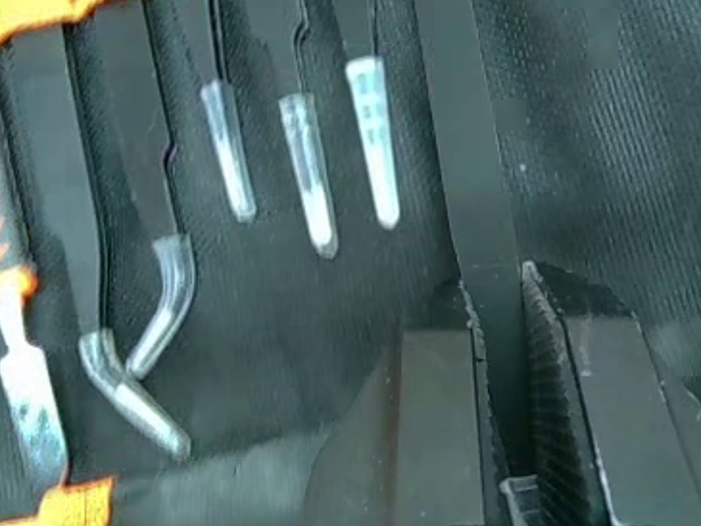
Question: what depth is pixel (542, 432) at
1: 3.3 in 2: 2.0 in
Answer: 1

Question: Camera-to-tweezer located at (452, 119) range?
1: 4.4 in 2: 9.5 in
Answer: 1

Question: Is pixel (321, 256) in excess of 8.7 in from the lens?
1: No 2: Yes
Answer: 1

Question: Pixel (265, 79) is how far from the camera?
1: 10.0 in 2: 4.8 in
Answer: 2

